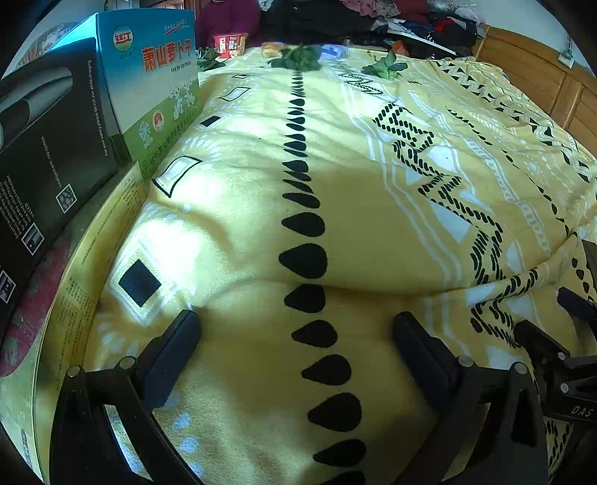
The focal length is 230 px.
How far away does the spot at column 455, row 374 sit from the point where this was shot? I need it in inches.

2.1 inches

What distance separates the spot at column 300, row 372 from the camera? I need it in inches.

3.0 inches

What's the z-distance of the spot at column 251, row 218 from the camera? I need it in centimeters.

10.6 centimeters

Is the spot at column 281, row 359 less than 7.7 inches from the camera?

Yes

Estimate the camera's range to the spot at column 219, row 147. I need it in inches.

6.2 inches

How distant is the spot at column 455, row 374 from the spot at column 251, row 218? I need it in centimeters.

10.6 centimeters

